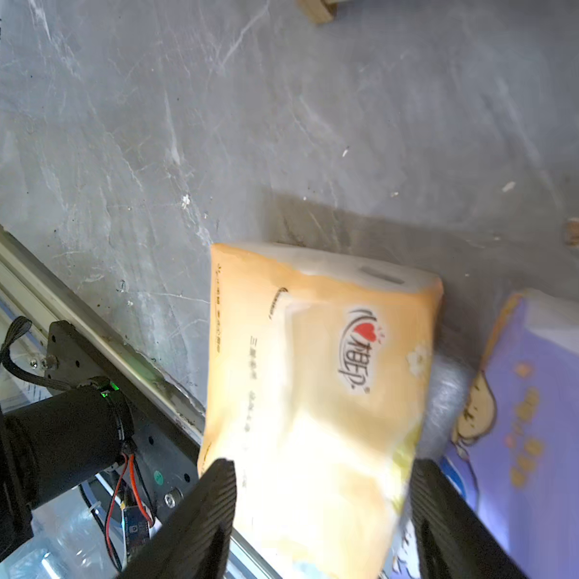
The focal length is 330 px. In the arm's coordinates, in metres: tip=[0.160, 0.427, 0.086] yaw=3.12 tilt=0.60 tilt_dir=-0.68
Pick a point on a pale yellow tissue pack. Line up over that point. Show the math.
Pale yellow tissue pack: pixel (322, 352)
Where the gripper would land: (351, 437)
Offset right in the image ≈ -0.012 m
Offset up in the image ≈ 0.027 m
Image right, in the arm's axes = (cos(yaw), sin(yaw)) = (cos(3.12), sin(3.12)) = (-1.000, 0.022)
Image up, in the arm's axes = (-sin(yaw), cos(yaw)) = (-0.022, -1.000)
Move = offset right × image right + offset up × image up = -0.012 × (-1.000, 0.022) + 0.027 × (-0.022, -1.000) = (0.011, -0.027) m
Goal = tip + move = (0.160, 0.427) + (0.011, -0.027) = (0.171, 0.400) m
Distance to move = √(0.011² + (-0.027)²) = 0.029 m
Lined up to begin with (within 0.02 m)? 0.029 ≥ 0.02, so no
